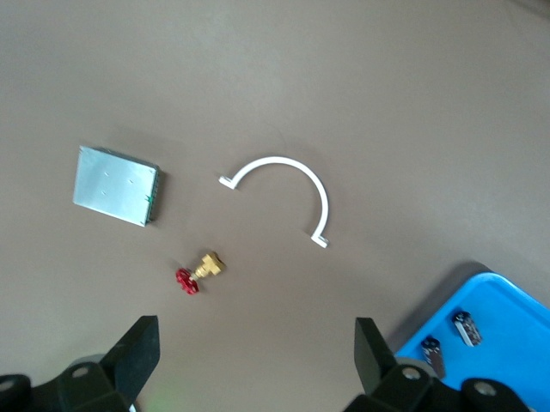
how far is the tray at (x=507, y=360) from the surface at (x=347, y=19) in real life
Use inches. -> 23.8 in.
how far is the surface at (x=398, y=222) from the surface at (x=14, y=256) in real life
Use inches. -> 27.8 in.
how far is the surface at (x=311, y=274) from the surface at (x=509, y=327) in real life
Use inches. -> 13.1 in.
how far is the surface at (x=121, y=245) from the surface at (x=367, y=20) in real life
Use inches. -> 21.4 in.
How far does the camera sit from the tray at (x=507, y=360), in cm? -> 55.1 cm.
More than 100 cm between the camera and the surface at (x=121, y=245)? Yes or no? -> No.
